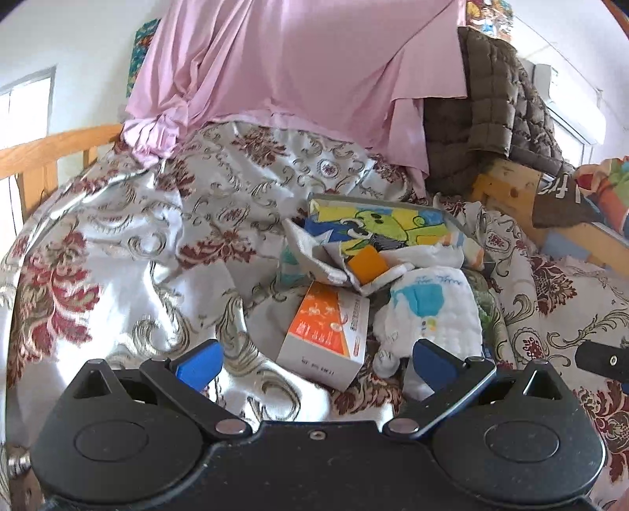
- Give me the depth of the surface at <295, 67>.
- 906 mm.
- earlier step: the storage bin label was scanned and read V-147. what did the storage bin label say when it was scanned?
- V-147
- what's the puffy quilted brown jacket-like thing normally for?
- keeping someone warm
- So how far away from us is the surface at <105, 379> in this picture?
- 68 mm.
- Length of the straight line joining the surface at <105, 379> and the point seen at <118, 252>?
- 301 mm.
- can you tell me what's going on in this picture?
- a black gripper with blue pads reaches toward a pile of items, including an orange and white box, a cartoon-printed tray or box and a white diaper-like item, on shiny floral fabric with a pink cloth behind.
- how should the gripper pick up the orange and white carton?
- gently by its sides, without crushing it
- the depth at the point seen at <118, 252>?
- 301 mm.
